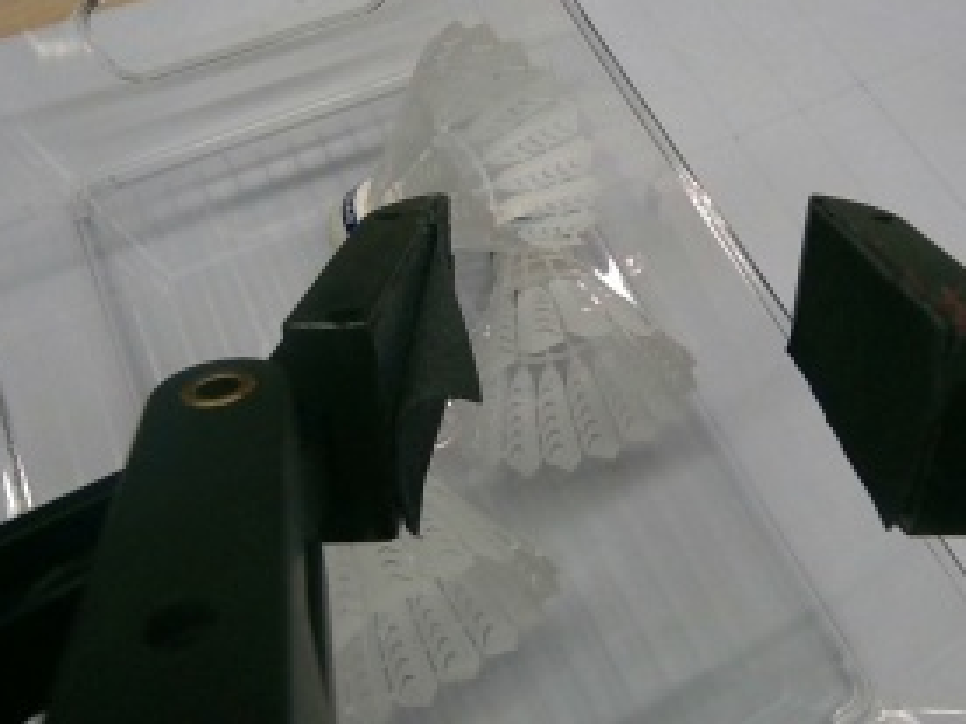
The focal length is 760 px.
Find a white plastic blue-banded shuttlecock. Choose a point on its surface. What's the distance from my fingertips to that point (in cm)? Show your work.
Where the fingertips would meet: at (622, 272), depth ≈ 10.8 cm
White plastic blue-banded shuttlecock: at (488, 145), depth ≈ 22.9 cm
Forward = object depth - fingertip depth = 22.9 - 10.8 = 12.1 cm
Right of the fingertips ≈ -3.5 cm
Down from the fingertips ≈ -4.4 cm
Straight-line distance = √(forward² + right² + down²) = √(12.1² + (-3.5)² + (-4.4)²) = 13.3 cm
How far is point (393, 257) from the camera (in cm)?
9.2
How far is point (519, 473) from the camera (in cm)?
22.4
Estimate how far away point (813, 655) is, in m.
0.210
